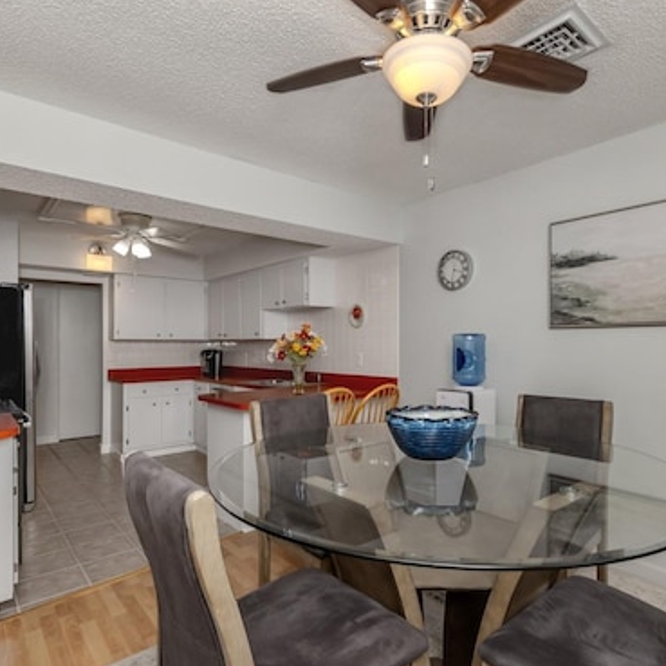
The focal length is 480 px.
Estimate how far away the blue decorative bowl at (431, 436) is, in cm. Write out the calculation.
Edges: (385, 421), (477, 421)
True size ~ 34.4 cm
Apparent size = 477 - 385 = 92 px
Depth = focal length * true size / apparent size = 480 * 34.4 / 92 = 179.5 cm
